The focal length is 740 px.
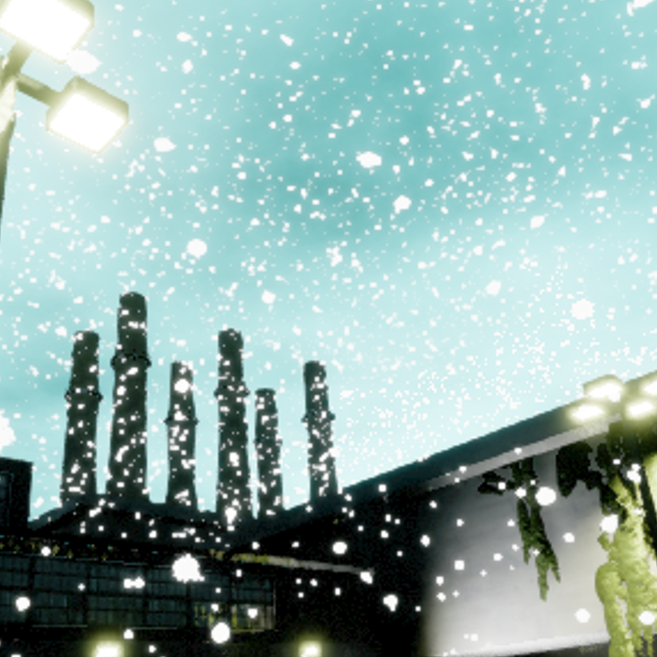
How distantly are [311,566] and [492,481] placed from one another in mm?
5925

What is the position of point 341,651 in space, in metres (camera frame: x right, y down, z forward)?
(0.38, 9.27, 19.80)

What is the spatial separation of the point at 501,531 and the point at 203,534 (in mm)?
26842

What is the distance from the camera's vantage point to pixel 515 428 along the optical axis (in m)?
20.2

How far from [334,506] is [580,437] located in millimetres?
8800

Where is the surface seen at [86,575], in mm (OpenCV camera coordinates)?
(-5365, 5604, 15899)

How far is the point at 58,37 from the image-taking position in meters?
7.60

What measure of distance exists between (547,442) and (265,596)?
8722 millimetres

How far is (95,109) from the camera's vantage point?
8.38m

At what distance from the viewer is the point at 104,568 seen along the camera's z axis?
1626 centimetres

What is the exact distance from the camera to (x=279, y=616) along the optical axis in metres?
18.8

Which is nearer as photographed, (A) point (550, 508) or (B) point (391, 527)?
(A) point (550, 508)

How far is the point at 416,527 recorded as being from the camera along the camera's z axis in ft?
75.0

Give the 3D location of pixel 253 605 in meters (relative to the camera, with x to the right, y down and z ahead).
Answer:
(-1.94, 7.41, 18.61)

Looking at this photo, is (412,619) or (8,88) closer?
(8,88)

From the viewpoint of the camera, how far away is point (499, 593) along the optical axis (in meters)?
20.0

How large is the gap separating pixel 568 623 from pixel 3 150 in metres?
17.2

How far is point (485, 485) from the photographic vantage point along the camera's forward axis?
21446 mm

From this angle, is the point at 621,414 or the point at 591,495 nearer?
the point at 621,414

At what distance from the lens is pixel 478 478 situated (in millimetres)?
21737

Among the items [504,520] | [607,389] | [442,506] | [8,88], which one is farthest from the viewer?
[442,506]

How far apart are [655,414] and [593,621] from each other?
549 cm

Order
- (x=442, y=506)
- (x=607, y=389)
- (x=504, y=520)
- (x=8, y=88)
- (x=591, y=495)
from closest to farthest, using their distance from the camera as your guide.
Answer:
(x=8, y=88), (x=607, y=389), (x=591, y=495), (x=504, y=520), (x=442, y=506)
